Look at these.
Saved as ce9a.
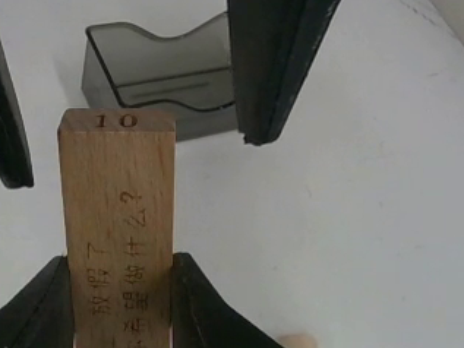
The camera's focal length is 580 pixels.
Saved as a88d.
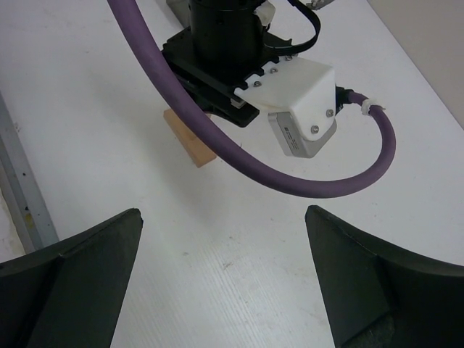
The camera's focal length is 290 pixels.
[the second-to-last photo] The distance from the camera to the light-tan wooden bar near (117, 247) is 0.136 meters.
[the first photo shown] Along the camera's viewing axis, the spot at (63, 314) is 0.118 meters out.
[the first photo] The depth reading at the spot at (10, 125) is 0.104 meters.
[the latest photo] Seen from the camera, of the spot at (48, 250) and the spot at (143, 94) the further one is the spot at (143, 94).
